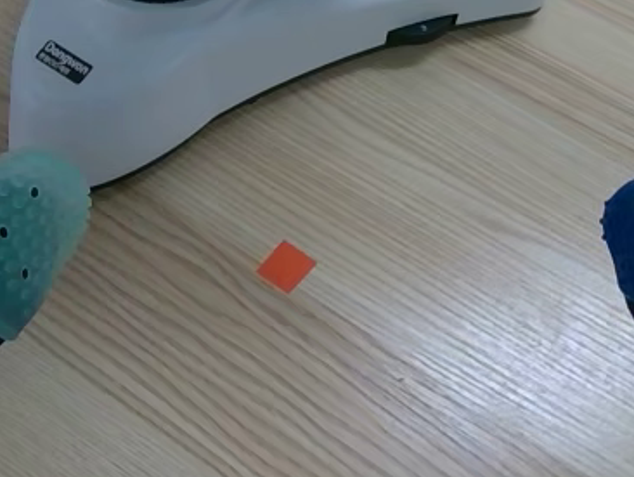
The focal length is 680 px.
3D dist the point at x=77, y=288 to the point at x=506, y=137 (cm):
21.6
real distance the point at x=541, y=44 to the point at x=603, y=58 (cm):
3.7
further back: the point at x=541, y=44 or the point at x=373, y=434:
point at x=541, y=44
